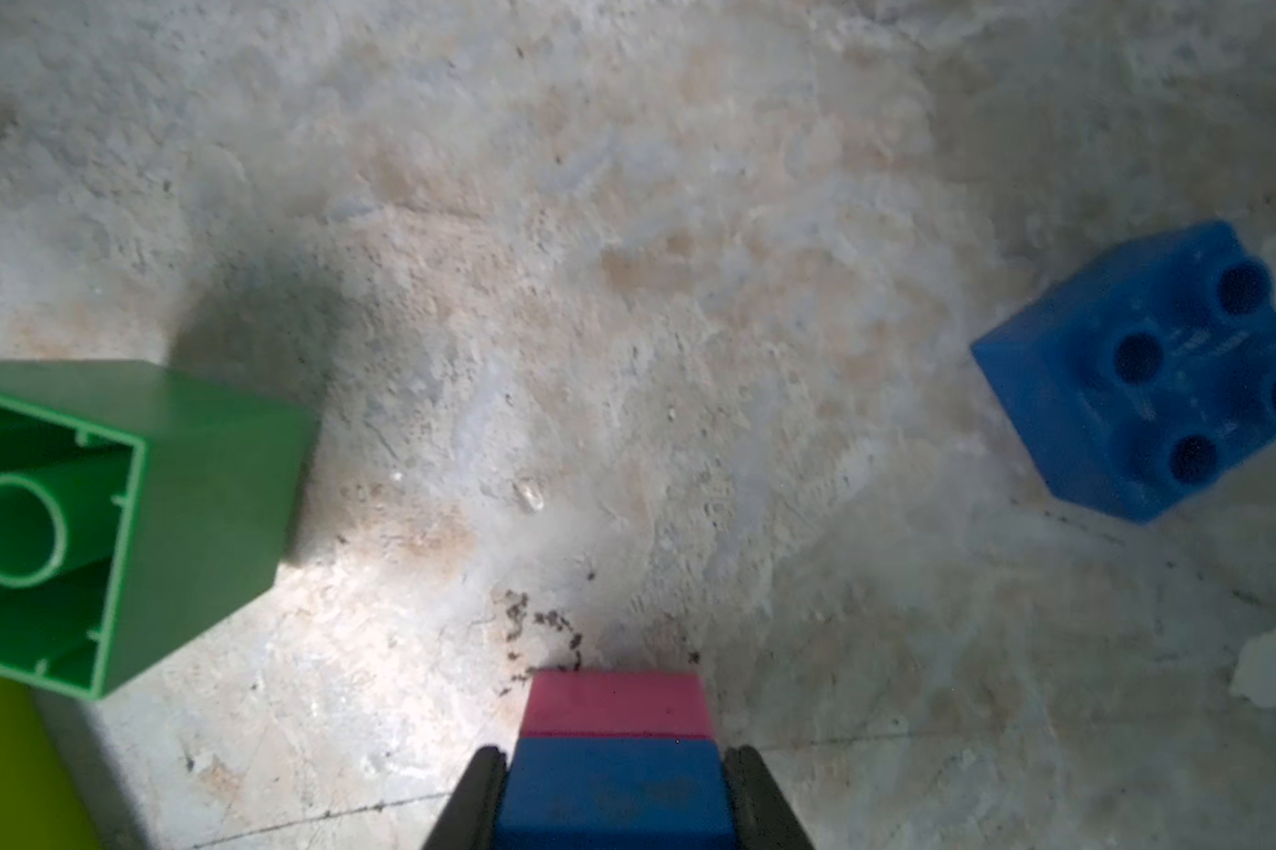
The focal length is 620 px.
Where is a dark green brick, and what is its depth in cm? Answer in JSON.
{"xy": [89, 515], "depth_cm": 7.9}
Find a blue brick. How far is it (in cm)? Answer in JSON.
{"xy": [616, 828], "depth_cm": 7.3}
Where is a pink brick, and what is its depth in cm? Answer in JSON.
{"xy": [616, 705], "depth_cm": 10.1}
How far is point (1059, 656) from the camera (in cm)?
11.5
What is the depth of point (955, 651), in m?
0.115
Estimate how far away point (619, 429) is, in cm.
11.1
